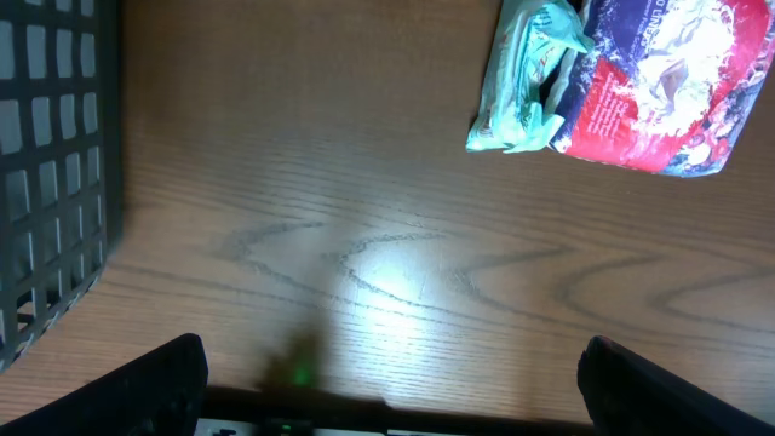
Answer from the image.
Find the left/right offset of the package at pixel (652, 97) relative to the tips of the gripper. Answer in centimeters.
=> 16.9 right
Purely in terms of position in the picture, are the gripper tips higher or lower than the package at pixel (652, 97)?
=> lower
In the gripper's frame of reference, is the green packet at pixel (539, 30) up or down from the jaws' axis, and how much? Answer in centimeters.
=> 7.0 up
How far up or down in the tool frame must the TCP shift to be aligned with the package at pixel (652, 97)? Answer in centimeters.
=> 3.2 up
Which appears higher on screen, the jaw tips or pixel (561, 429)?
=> the jaw tips
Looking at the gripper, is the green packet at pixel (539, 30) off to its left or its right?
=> right
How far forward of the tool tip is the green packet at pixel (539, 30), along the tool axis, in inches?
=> 8.1
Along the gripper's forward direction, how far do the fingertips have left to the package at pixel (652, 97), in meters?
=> 0.190
